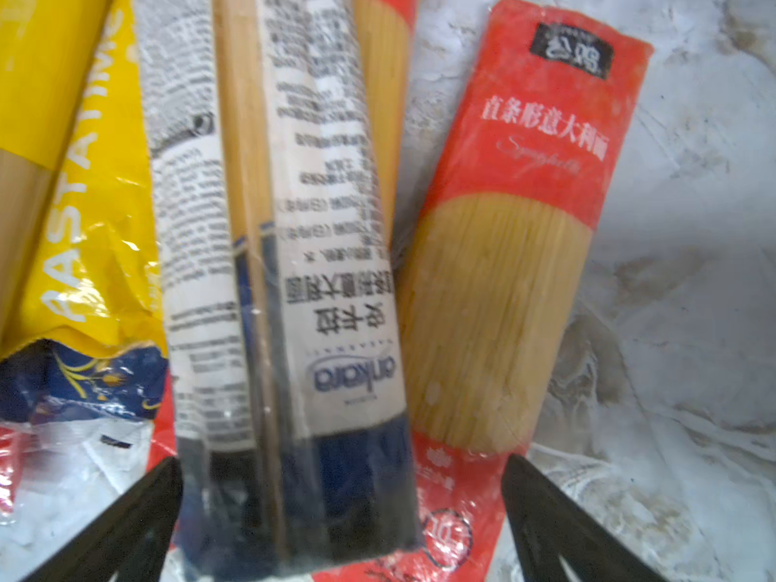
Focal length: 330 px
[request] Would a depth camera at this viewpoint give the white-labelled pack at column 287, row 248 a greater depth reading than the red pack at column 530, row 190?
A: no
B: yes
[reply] A: no
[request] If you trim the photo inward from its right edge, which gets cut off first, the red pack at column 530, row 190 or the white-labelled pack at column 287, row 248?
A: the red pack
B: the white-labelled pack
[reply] A: the red pack
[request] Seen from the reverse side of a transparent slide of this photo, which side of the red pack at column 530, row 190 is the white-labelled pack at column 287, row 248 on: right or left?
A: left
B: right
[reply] B: right
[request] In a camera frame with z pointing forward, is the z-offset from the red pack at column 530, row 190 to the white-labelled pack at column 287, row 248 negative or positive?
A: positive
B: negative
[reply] B: negative
